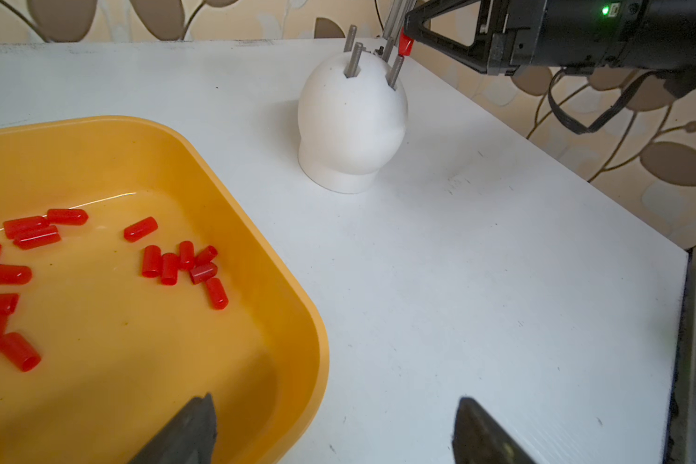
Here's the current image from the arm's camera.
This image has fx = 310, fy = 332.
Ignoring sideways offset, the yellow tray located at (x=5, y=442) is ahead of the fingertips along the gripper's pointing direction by 3.5cm.
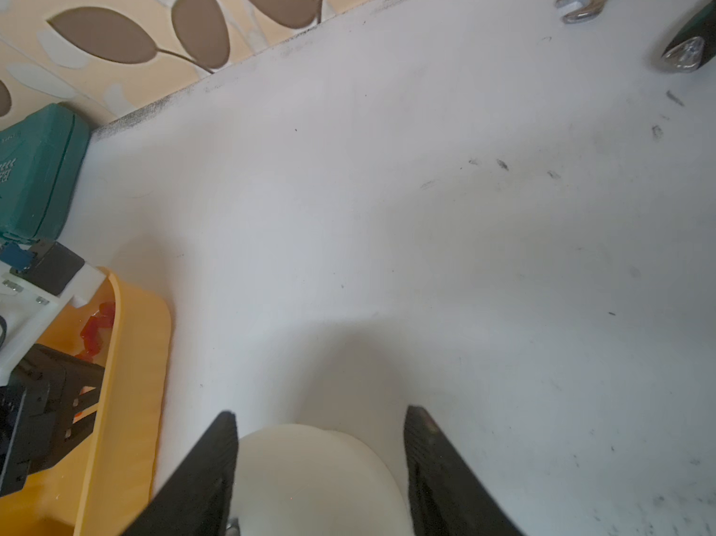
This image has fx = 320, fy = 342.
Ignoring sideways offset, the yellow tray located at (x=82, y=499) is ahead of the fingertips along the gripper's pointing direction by 5.6cm.
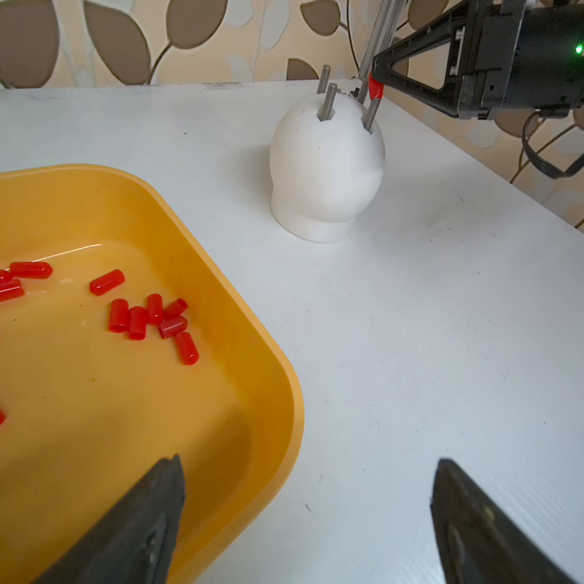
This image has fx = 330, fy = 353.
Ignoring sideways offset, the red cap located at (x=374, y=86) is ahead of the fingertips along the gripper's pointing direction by 27.5cm.
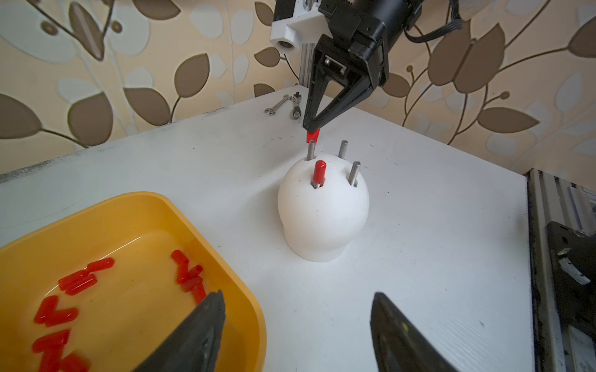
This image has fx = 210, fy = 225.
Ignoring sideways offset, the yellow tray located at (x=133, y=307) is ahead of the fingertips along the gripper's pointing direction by 7.9cm.
